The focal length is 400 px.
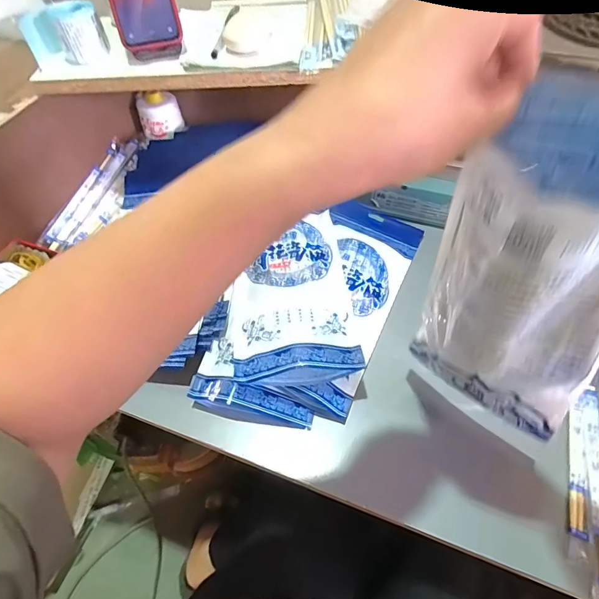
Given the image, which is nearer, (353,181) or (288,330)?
(353,181)

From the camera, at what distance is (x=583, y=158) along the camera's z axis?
0.580 ft

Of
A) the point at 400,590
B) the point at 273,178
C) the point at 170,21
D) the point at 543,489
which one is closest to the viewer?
the point at 273,178

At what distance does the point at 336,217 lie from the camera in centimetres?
57.7

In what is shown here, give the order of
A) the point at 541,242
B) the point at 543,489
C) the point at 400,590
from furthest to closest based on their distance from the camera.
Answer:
the point at 400,590 → the point at 543,489 → the point at 541,242

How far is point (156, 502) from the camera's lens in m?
0.906

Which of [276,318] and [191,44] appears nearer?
[276,318]

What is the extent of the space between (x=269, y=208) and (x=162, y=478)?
0.988 metres

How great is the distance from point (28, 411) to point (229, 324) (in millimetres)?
314

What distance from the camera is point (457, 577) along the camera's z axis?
1.523ft

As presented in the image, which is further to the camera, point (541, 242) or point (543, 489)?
point (543, 489)

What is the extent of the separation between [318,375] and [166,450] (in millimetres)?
517

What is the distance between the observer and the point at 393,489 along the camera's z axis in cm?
47.0

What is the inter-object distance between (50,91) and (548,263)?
0.612m

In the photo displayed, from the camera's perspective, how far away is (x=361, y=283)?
20.60 inches

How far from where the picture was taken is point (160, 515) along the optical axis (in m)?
0.888

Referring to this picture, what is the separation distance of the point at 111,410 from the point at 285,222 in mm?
148

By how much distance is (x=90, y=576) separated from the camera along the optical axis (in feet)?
2.729

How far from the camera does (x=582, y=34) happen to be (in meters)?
0.506

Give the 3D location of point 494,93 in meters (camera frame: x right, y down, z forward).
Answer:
(0.084, -0.088, 0.171)

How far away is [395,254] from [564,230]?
371 mm

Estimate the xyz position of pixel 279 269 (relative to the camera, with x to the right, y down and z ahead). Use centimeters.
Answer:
(-2.5, -3.7, 49.8)

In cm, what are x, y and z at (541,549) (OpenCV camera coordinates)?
(22.3, 23.1, 36.6)
